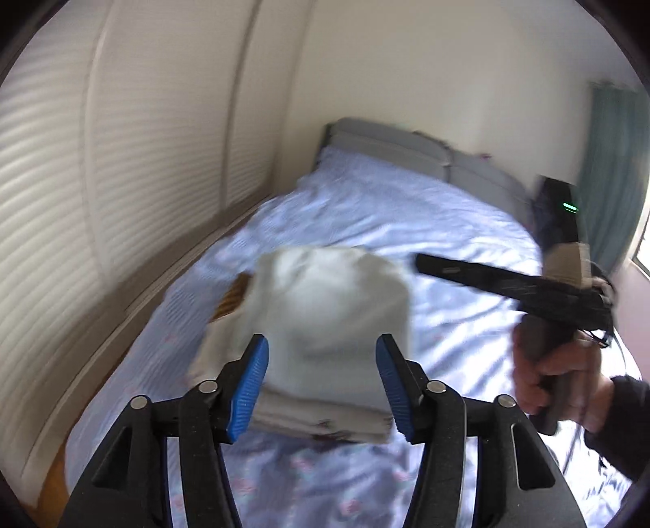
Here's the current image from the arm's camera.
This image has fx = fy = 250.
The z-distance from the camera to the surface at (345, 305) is 0.233 m.
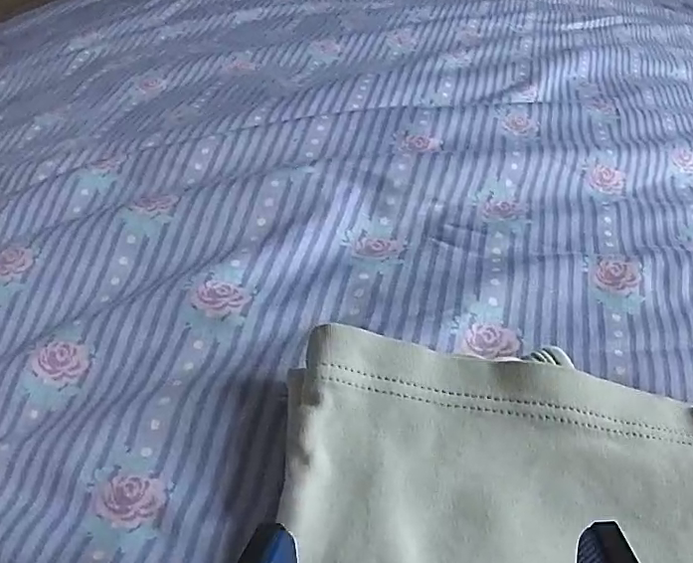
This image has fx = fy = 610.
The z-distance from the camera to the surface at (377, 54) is 0.448 m.
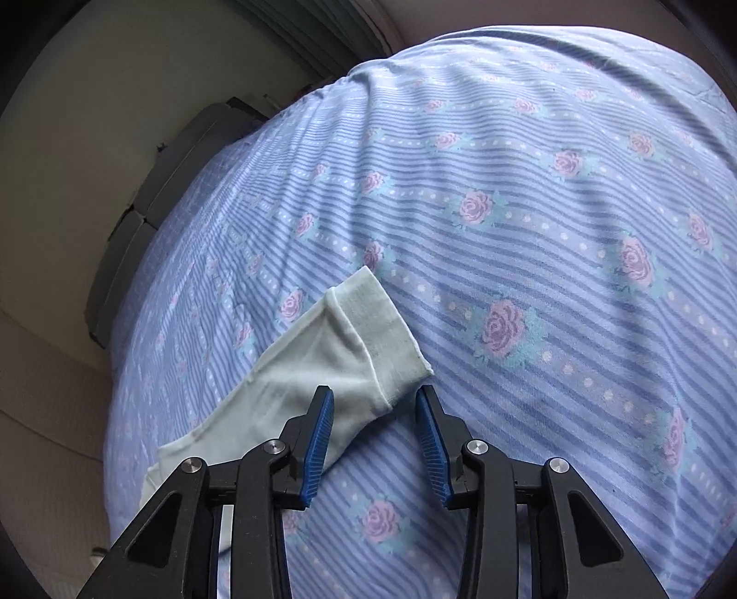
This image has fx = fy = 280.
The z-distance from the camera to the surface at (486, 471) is 0.064 m.
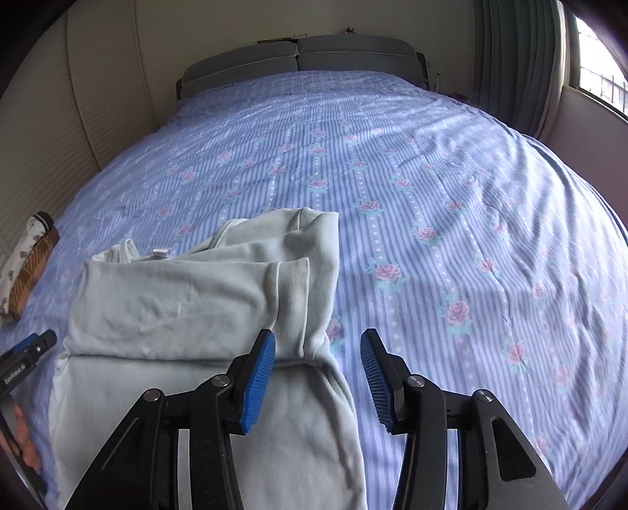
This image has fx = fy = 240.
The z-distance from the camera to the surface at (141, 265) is 0.202 m.
